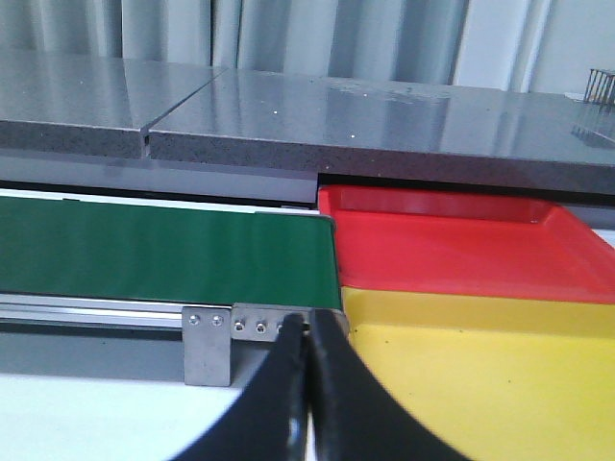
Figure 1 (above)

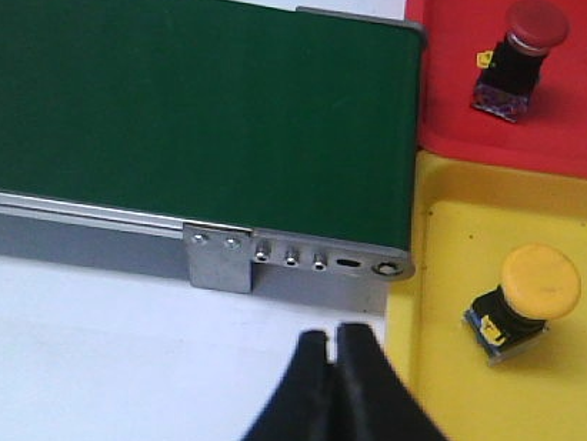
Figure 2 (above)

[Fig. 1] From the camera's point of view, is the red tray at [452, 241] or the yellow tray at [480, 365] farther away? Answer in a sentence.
Of the yellow tray at [480, 365] and the red tray at [452, 241], the one farther from the camera is the red tray.
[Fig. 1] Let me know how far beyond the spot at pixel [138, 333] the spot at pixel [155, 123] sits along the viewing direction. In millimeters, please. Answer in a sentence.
How much farther the spot at pixel [155, 123] is than the spot at pixel [138, 333] from the camera: 254 millimetres.
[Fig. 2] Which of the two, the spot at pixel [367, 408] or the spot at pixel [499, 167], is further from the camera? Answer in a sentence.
Measured from the camera, the farther of the spot at pixel [367, 408] and the spot at pixel [499, 167] is the spot at pixel [499, 167].
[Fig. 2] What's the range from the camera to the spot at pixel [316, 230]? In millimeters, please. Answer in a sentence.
Seen from the camera, the spot at pixel [316, 230] lies at a depth of 340 millimetres.
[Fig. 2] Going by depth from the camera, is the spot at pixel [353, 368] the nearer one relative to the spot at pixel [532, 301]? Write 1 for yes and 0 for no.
1
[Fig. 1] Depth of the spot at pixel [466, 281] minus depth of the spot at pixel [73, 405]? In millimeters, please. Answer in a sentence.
The distance from the camera to the spot at pixel [466, 281] minus the distance to the spot at pixel [73, 405] comes out to 175 millimetres.
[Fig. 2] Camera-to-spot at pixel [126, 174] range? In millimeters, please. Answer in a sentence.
Relative to the camera, the spot at pixel [126, 174] sits at a depth of 351 millimetres.
